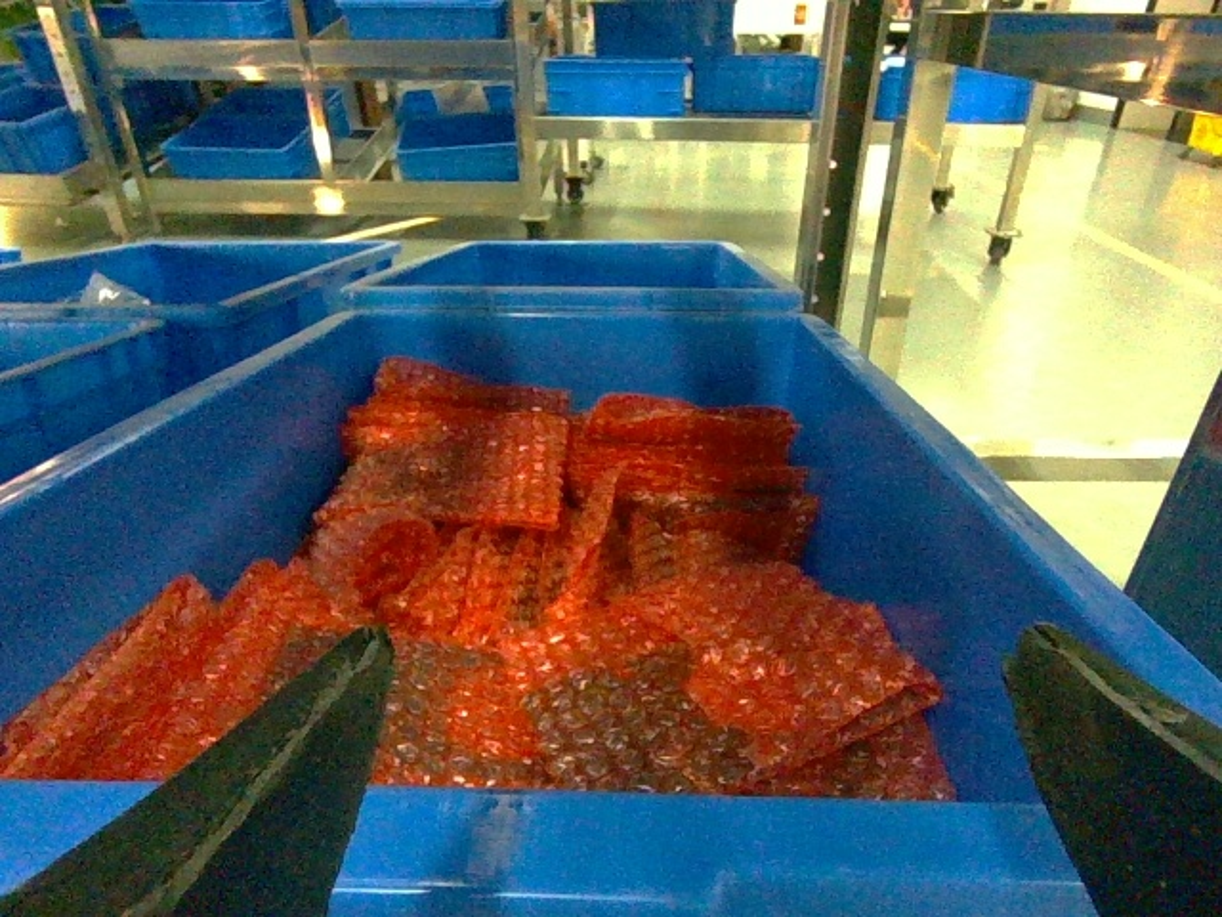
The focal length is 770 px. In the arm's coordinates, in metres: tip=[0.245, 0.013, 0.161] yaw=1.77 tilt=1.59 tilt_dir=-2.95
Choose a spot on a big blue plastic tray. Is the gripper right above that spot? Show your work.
Big blue plastic tray: pixel (728, 851)
Spot straight below the gripper: (676, 887)
Offset right in the picture: about 0.009 m
Offset up in the picture: about 0.006 m
Picture right, in the arm's axes = (cos(yaw), sin(yaw)) = (cos(1.77), sin(1.77)) = (-0.198, 0.980)
Picture up, in the arm's axes = (-sin(yaw), cos(yaw)) = (-0.980, -0.198)
Move = offset right * picture right + offset up * picture up = 0.009 * (-0.198, 0.980) + 0.006 * (-0.980, -0.198) = (-0.008, 0.008) m
New position = tip + move = (0.245, 0.013) + (-0.008, 0.008) = (0.237, 0.021) m
Distance to move = sqrt((-0.008)^2 + 0.008^2) = 0.011 m
Lined up (within 0.02 m)? 0.011 < 0.02, so yes
